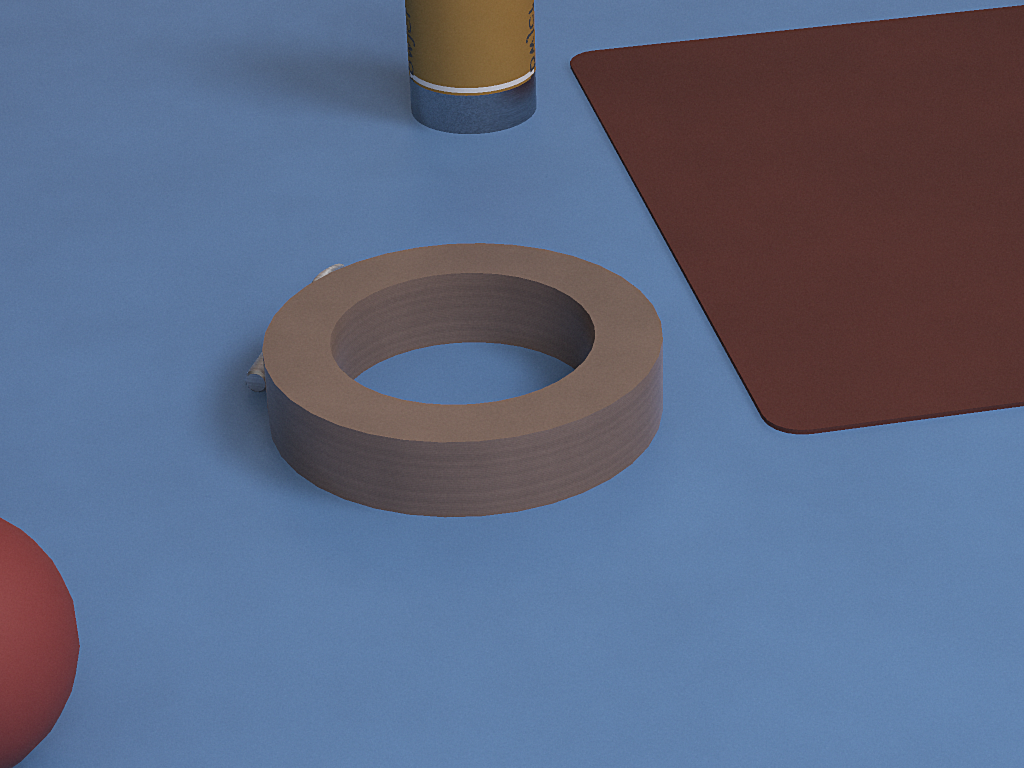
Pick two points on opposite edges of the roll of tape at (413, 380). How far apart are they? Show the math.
True size ~ 11.1 cm
Edges: (265, 380), (662, 380)
Apparent size = 662 - 265 = 397 px
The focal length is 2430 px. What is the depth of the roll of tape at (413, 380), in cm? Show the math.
Depth = focal length * true size / apparent size = 2430 * 11.1 / 397 = 67.9 cm
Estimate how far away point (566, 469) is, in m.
0.659
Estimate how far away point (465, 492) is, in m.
0.654
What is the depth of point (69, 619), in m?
0.555
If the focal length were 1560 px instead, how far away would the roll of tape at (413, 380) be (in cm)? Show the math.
Depth = focal length * true size / apparent size = 1560 * 11.1 / 397 = 43.6 cm
